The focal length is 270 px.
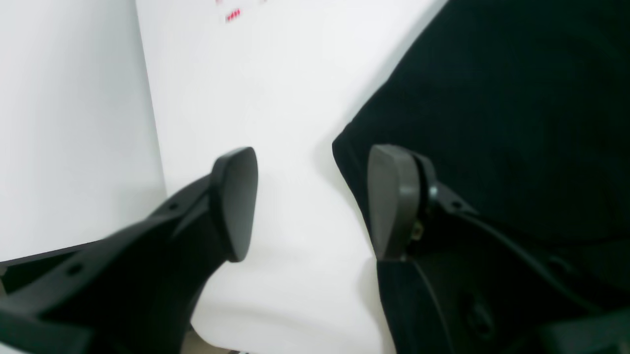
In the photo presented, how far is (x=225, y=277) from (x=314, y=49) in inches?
11.47

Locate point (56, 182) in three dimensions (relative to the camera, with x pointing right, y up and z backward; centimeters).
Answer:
(-36.8, -0.4, -36.8)

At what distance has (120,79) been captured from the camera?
41.9 centimetres

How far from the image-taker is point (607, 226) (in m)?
0.15

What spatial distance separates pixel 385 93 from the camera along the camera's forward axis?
0.21 m

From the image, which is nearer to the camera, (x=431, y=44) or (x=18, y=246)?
(x=431, y=44)

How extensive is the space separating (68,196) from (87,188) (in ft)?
0.08

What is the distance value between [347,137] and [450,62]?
95 millimetres

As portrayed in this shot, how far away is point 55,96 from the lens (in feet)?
1.18

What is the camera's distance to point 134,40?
42.7cm

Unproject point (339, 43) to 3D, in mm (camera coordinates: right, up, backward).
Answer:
(17, 121, -236)

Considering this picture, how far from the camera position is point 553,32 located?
0.528 ft

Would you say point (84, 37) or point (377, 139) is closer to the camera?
point (377, 139)

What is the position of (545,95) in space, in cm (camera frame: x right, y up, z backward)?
(14.1, 5.3, -16.5)

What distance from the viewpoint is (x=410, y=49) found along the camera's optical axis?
202 millimetres

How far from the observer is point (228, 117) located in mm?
318

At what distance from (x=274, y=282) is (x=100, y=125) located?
14.21 inches

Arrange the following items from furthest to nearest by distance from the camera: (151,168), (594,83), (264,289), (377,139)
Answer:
(151,168), (264,289), (377,139), (594,83)

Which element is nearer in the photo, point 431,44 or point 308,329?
point 431,44

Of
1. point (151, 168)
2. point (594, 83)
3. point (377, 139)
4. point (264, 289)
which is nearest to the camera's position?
point (594, 83)

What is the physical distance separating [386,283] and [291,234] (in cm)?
10.8

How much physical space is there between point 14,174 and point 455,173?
50.9cm

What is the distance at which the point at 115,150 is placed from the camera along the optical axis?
42.1 cm
